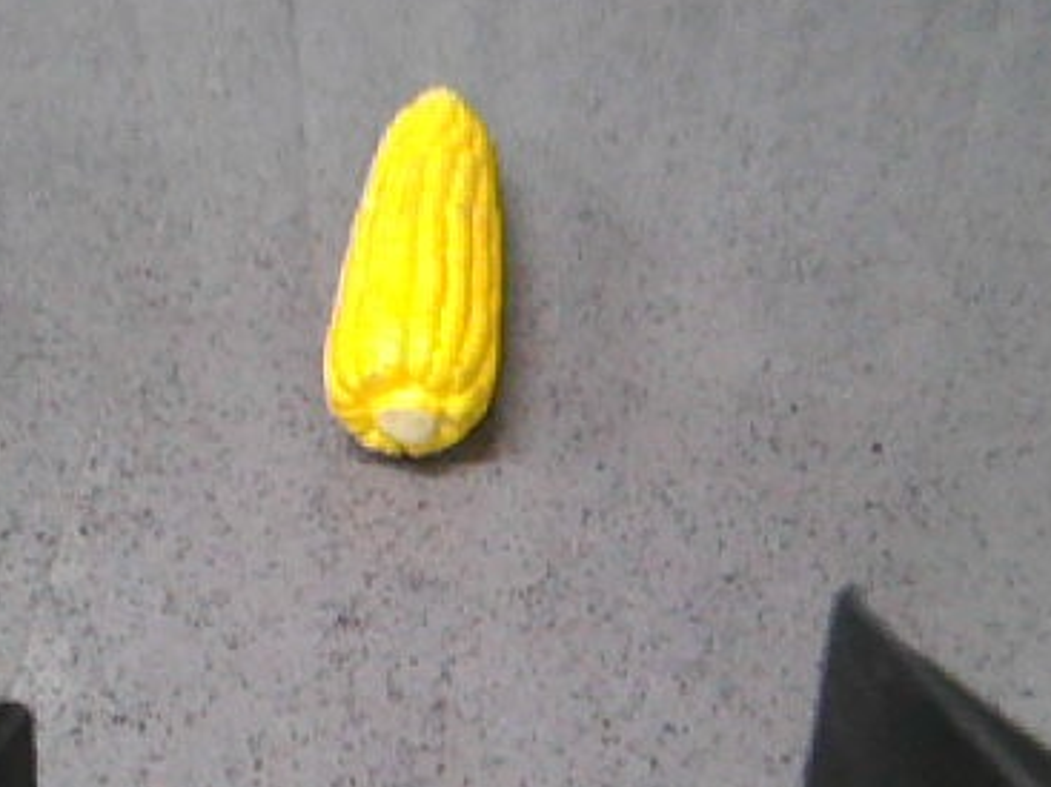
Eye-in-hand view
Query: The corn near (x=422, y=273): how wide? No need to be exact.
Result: 5 cm
